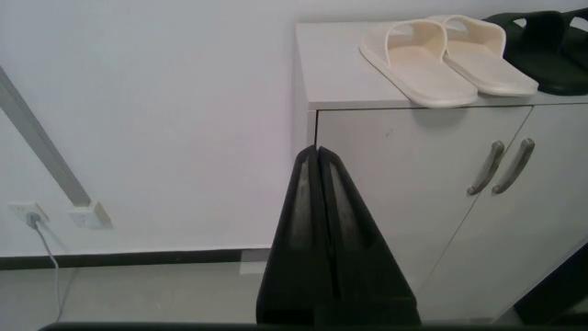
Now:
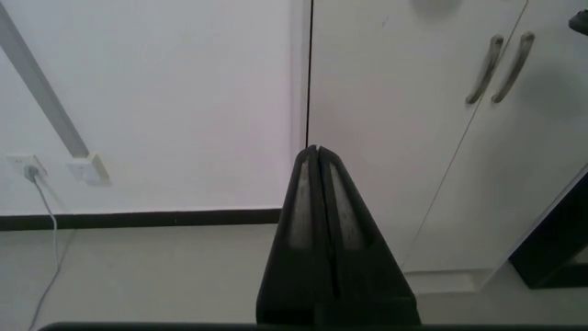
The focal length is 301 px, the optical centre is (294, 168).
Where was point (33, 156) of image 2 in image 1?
[35, 204]
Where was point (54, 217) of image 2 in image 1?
[54, 258]
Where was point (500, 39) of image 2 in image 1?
[501, 146]
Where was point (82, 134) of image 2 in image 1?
[83, 185]
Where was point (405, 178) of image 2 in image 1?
[405, 251]
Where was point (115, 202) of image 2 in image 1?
[116, 244]
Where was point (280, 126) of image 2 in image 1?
[281, 177]
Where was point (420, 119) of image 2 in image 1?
[421, 205]
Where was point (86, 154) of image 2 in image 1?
[88, 203]
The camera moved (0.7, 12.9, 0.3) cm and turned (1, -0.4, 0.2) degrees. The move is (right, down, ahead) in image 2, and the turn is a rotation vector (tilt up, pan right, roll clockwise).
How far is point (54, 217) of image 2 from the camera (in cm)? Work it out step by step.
Same point in image 1: (54, 258)
Lens distortion: small
Without the rotation = (54, 258) rotated by (-1, 0.4, -0.2) degrees = (56, 264)
Parallax in y = 264 - 217 = 47 px
Pixels from centre = 264 - 168 = 96 px
Depth = (focal length · move down - pixels from centre · move ahead) / parallax = (301 · 12.9 - 96 · 0.3) / 47 = (3882.9 - 28.8) / 47 = 3854.1 / 47 = 82.0 cm
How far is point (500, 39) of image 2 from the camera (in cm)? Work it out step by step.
Same point in image 1: (501, 146)
Lens distortion: small
Without the rotation = (501, 146) rotated by (-1, 0.4, -0.2) degrees = (504, 150)
Parallax in y = 150 - 39 = 111 px
Pixels from centre = 150 - 168 = -18 px
Depth = (focal length · move down - pixels from centre · move ahead) / parallax = (301 · 12.9 - (-18) · 0.3) / 111 = (3882.9 - (-5.4)) / 111 = 3888.3 / 111 = 35.0 cm
